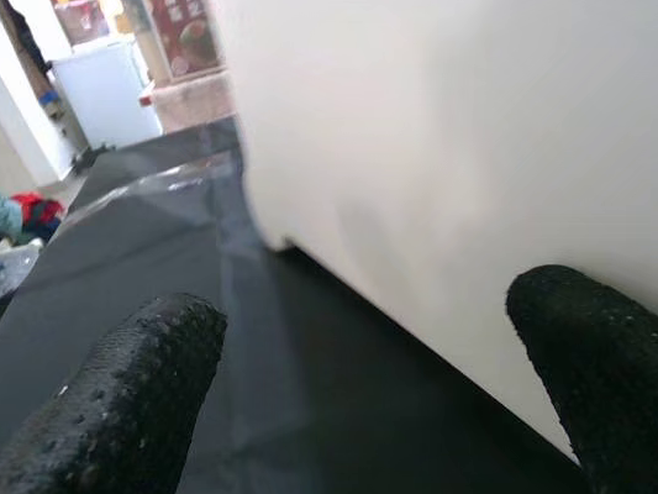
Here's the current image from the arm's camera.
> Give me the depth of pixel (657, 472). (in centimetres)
6.1 centimetres.
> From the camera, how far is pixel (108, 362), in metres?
0.068 metres.
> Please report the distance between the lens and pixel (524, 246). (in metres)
0.106 metres.
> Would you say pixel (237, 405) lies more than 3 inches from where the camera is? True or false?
True.
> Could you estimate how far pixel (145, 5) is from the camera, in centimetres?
100.9 centimetres.
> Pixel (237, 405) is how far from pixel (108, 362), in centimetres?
13.4 centimetres.
